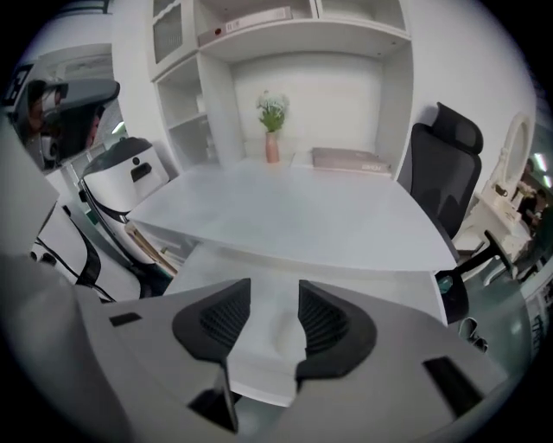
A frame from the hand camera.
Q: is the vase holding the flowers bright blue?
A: no, the vase is pink.
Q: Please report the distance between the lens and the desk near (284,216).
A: 27.8 cm
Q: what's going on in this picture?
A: a gripper is facing a white desk with shelves above it, a vase of flowers on top and a black office chair to the right.
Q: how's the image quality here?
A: a bit soft, with fisheye distortion and dark corners
